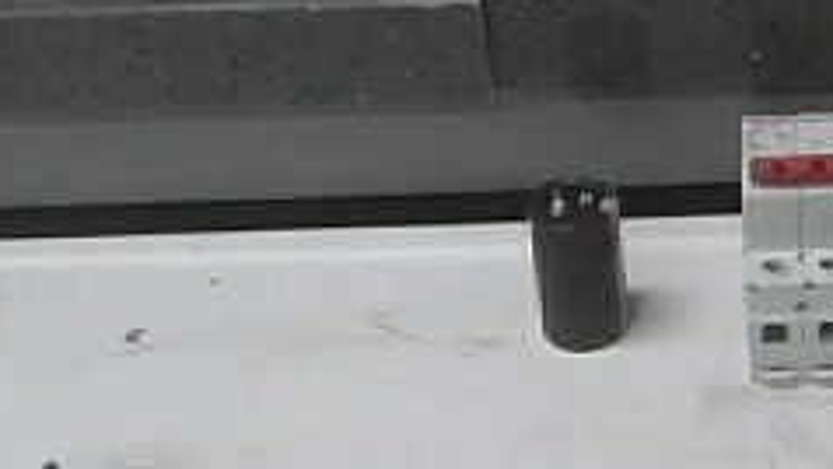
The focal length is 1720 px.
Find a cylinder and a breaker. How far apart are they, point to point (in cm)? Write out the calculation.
Cylinder: at (572, 211), depth ≈ 54.4 cm
Breaker: at (799, 159), depth ≈ 52.1 cm
Difference in the image plane ≈ 7.2 cm
Depth difference = 54.4 − 52.1 = 2.3 cm
Straight-line distance = √(difference in the image plane² + depth difference²) = √(7.2² + 2.3²) = 7.6 cm
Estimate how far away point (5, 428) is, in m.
0.559
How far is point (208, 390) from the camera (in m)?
0.567
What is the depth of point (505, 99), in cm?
59.9
